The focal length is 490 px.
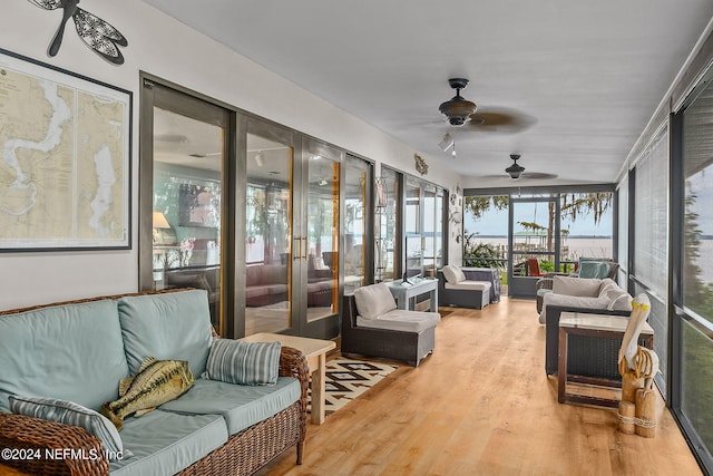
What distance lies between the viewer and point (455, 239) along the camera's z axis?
418 inches

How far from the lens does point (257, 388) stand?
2604 mm

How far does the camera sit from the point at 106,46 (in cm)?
276

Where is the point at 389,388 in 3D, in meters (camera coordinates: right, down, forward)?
(0.28, 1.27, 4.09)

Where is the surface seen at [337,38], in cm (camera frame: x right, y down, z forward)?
(-14, -139, 339)

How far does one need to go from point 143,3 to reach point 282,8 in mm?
850

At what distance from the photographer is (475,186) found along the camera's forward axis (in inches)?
436

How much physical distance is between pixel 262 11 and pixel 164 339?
6.70 feet

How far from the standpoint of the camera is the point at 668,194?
3.70m

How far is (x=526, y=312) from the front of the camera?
839cm

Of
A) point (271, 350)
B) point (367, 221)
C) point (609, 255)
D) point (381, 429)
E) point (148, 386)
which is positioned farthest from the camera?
point (609, 255)

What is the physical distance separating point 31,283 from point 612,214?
10.5 meters

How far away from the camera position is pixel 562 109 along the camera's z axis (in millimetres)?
5039

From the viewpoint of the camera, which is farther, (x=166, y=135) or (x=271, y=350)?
(x=166, y=135)

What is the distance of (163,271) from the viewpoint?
3.28 m

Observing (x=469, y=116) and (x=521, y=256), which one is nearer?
(x=469, y=116)

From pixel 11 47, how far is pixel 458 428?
331cm

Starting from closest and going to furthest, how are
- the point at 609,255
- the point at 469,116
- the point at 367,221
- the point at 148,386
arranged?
the point at 148,386 < the point at 469,116 < the point at 367,221 < the point at 609,255

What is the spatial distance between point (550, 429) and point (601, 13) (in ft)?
8.71

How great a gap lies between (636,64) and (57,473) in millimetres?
4293

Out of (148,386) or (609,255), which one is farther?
(609,255)

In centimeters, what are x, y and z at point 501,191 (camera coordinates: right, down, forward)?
(328, -105, 1096)

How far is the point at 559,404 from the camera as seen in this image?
3.76 meters
